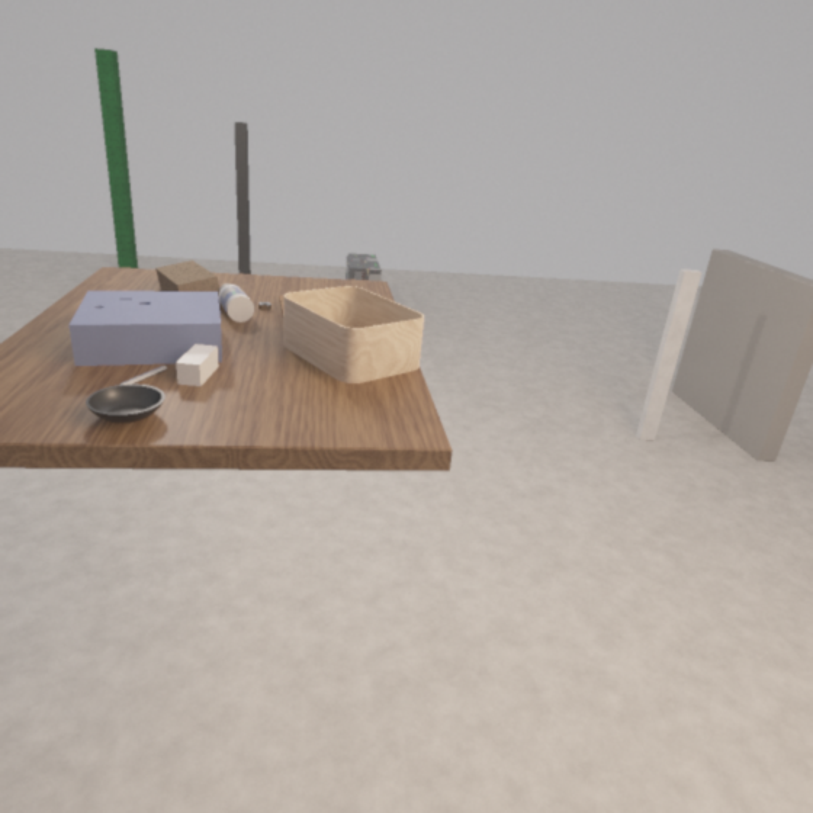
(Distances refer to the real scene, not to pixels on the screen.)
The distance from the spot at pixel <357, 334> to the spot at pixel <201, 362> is 20.1 cm.
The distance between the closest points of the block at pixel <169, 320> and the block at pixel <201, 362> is 0.7 cm.
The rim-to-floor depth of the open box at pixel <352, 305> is 7.5 cm.
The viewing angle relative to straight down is 65°.
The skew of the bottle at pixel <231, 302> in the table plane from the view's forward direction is 28°.
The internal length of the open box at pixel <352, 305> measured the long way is 18.3 cm.
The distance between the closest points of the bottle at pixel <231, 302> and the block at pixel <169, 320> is 2.1 cm.
